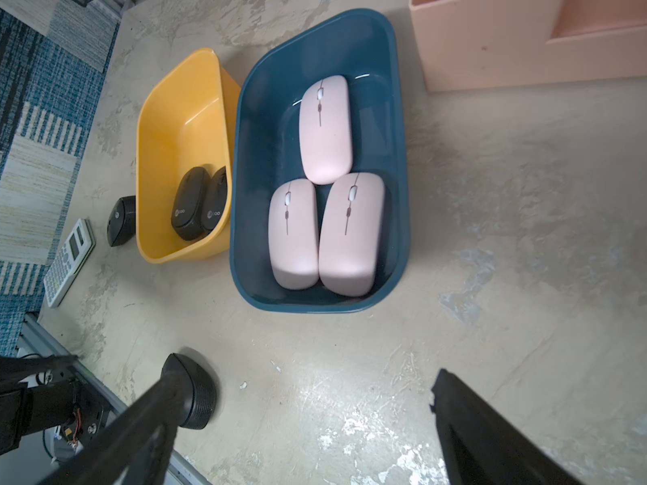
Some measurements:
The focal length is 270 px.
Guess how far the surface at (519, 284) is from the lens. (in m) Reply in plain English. 0.216 metres from the camera.
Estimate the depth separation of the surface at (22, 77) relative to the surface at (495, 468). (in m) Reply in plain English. I'd say 0.458 metres.
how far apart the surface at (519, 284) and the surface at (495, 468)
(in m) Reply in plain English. It comes to 0.180 metres.
